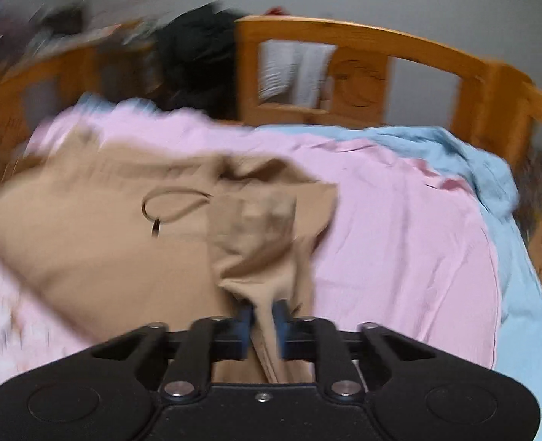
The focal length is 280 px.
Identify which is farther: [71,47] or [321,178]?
[71,47]

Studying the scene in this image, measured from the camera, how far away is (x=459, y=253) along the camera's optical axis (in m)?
0.286

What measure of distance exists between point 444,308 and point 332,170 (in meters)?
0.265

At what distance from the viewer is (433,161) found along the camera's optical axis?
1.468 ft

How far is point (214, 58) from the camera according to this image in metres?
0.777

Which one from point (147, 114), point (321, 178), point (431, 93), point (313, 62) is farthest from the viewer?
point (431, 93)

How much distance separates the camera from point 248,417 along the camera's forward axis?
0.046 metres

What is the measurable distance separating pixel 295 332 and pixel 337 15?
7.040ft

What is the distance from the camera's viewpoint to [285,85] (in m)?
0.901

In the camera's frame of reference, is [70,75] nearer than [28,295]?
No

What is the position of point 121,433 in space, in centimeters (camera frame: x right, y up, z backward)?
(-2.7, -3.8, -3.6)

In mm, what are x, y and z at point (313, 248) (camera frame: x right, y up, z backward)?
(44, -29, -293)

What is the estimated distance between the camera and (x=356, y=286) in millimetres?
253

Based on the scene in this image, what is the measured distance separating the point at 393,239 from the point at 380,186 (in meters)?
0.113

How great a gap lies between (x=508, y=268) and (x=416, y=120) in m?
1.887

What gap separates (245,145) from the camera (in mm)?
487

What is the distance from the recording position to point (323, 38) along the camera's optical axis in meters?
0.467

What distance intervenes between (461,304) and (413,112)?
1976mm

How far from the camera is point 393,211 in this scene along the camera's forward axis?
350 mm

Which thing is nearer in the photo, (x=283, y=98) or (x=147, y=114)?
(x=147, y=114)

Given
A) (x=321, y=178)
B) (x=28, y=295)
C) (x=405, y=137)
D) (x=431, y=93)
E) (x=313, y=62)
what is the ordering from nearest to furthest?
(x=28, y=295) < (x=321, y=178) < (x=405, y=137) < (x=313, y=62) < (x=431, y=93)

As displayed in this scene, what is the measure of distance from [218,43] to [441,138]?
69.4cm

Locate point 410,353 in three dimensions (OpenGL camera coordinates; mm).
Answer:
(41, -38, -69)
